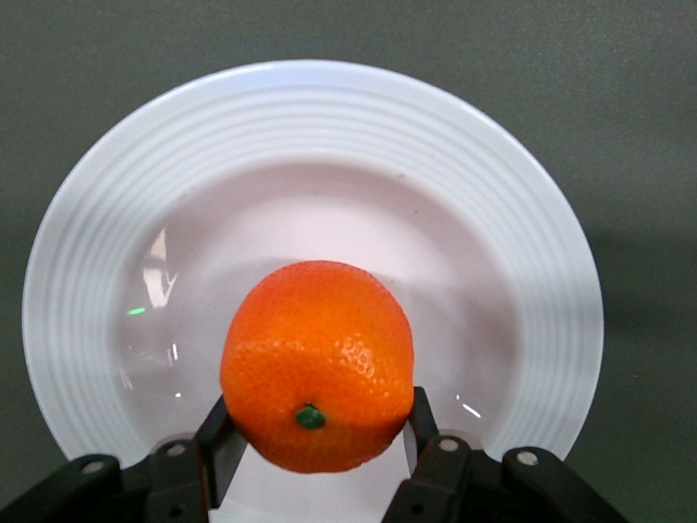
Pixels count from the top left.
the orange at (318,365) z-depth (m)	0.120
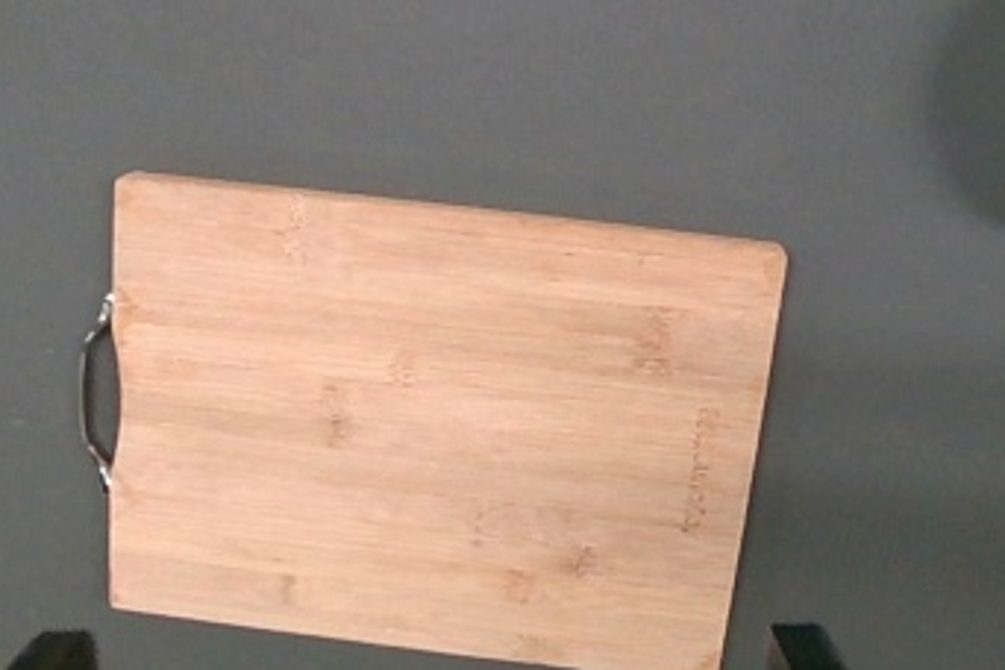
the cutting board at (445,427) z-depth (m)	0.579
